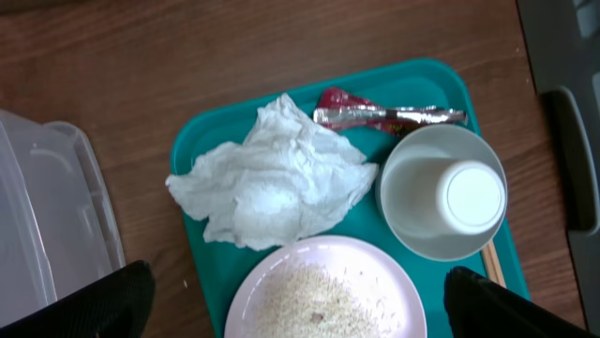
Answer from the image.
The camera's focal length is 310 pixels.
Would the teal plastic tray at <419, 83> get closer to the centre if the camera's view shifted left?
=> no
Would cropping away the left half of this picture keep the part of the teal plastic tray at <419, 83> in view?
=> yes
